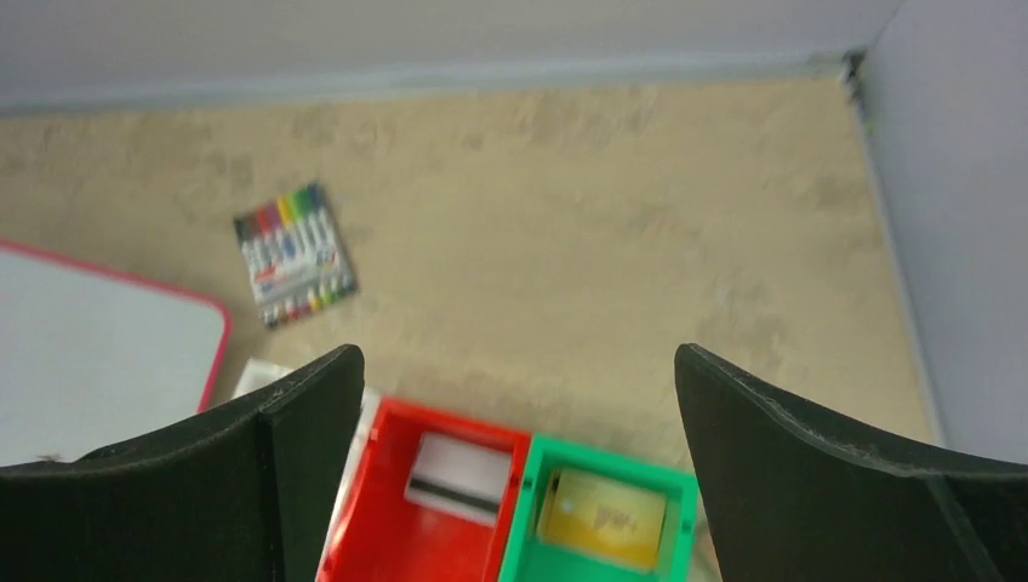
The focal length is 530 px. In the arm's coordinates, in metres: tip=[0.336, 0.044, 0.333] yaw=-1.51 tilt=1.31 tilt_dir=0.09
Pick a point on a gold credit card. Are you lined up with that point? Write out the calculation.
Gold credit card: pixel (601, 515)
Spot straight below the gripper: (564, 461)
Gap right in the picture ≈ 0.027 m
Gap up in the picture ≈ -0.036 m
Picture right, in the arm's axes = (cos(yaw), sin(yaw)) = (cos(-1.51), sin(-1.51)) = (0.061, -0.998)
Picture up, in the arm's axes = (-sin(yaw), cos(yaw)) = (0.998, 0.061)
Move = gap right × picture right + gap up × picture up = 0.027 × (0.061, -0.998) + (-0.036) × (0.998, 0.061) = (-0.034, -0.029) m
Target = tip + move = (0.336, 0.044) + (-0.034, -0.029) = (0.302, 0.015) m
Distance to move = √((-0.034)² + (-0.029)²) = 0.045 m
Lined up (within 0.02 m)? 0.045 ≥ 0.02, so no
